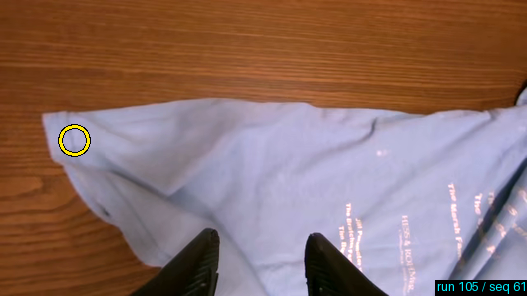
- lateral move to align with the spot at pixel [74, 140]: 15.1 cm left
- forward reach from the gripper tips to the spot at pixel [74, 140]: 12.1 cm
